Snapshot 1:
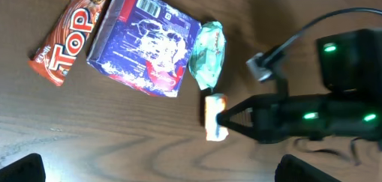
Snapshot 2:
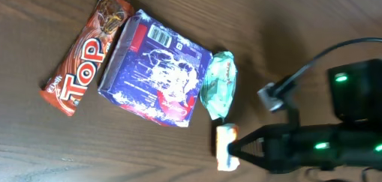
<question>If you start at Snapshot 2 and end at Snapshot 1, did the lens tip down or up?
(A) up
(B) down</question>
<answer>(B) down</answer>
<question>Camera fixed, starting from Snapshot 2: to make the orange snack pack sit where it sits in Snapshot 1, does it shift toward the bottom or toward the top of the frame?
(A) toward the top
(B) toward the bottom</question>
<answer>(A) toward the top</answer>
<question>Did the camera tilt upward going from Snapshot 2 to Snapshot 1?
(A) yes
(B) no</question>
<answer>(B) no</answer>
